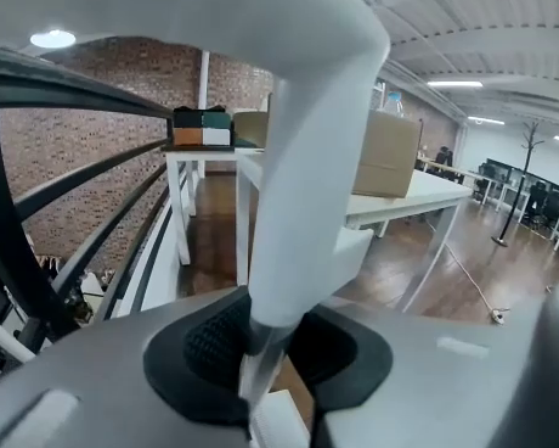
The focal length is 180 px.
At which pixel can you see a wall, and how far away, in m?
(101, 144), 1.84 meters
